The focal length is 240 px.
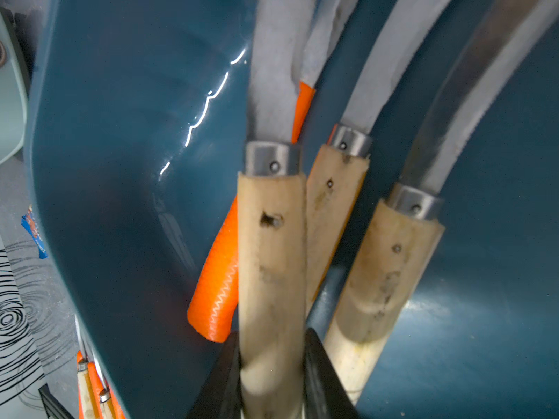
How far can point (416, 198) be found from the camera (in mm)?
80

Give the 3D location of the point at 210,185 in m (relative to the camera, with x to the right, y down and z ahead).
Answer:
(-0.043, -0.014, 0.145)

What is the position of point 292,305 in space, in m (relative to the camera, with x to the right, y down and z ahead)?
(0.004, 0.027, 0.070)

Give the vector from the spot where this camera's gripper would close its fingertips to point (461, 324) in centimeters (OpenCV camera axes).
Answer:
(7.7, -0.6, 0.4)

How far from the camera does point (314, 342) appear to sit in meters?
0.085

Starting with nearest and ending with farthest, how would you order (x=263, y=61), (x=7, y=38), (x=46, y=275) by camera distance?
(x=263, y=61), (x=7, y=38), (x=46, y=275)

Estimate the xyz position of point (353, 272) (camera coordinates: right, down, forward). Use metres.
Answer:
(0.030, 0.024, 0.096)

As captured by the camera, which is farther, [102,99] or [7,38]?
[7,38]

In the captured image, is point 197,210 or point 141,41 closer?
point 141,41

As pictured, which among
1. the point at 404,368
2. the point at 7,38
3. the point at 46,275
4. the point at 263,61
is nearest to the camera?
the point at 263,61

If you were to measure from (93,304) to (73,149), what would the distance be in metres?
0.076

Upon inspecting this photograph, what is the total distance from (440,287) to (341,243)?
4.2 centimetres

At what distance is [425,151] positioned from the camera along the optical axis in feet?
0.264

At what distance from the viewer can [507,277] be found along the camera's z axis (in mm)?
88

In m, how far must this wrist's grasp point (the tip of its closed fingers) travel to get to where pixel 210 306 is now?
0.055

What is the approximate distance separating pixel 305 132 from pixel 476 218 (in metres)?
0.073

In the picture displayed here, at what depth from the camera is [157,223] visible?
0.158m

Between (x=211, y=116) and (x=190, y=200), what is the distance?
53mm

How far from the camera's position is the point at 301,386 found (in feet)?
0.257

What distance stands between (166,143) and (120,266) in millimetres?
74

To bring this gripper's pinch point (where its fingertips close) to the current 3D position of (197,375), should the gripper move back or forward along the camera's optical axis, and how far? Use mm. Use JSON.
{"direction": "forward", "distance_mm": 43}

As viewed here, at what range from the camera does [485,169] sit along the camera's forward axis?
0.084m

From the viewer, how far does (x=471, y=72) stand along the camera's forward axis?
72 mm

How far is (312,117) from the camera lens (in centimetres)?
10.6

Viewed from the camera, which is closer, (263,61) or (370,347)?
(263,61)

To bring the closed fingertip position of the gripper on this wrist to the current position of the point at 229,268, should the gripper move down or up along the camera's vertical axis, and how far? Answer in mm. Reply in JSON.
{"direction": "up", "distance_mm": 20}

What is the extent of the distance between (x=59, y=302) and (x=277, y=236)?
466 mm
